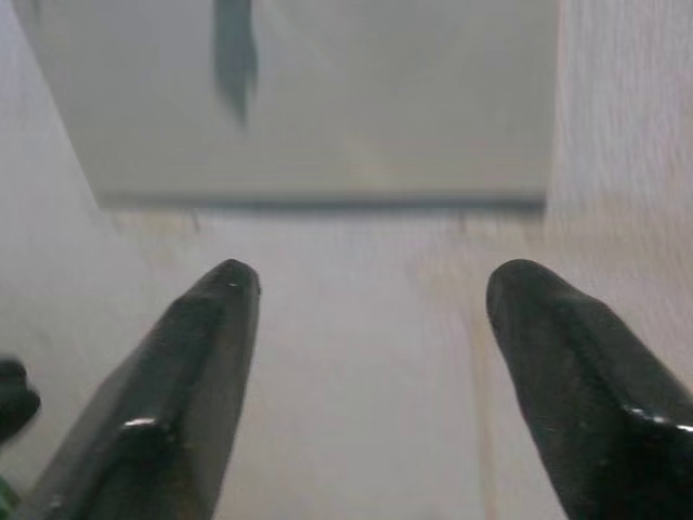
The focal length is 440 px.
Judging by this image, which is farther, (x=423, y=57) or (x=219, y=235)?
(x=219, y=235)

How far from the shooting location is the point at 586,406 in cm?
6.3

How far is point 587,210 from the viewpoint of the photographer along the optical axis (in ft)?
0.58

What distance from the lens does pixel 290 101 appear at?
0.702ft

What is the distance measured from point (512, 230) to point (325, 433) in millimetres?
214

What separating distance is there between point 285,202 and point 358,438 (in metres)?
0.18

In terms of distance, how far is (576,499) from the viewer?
0.07m

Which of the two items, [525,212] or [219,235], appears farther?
[219,235]

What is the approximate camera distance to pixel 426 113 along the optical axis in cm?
18.7

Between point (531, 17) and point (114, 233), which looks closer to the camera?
point (531, 17)

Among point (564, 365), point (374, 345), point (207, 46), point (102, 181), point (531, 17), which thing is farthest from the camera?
point (102, 181)

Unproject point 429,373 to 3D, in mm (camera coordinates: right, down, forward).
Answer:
(49, 68, 253)

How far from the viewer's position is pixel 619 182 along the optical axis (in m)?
0.17

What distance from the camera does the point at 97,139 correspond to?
0.977 feet

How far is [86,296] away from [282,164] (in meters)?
0.28

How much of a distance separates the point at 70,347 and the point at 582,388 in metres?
0.54

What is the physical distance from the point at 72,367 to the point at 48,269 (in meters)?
0.14

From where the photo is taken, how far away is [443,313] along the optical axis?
9.06 inches

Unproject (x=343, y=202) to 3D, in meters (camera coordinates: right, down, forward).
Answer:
(0.000, -0.027, 0.227)

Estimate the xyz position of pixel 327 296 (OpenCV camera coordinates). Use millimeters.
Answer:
(-10, 25, 264)

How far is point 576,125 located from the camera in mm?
166

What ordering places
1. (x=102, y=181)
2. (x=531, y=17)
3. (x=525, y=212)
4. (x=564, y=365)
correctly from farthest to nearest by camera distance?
(x=102, y=181)
(x=525, y=212)
(x=531, y=17)
(x=564, y=365)

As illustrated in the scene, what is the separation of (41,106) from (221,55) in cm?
18.0
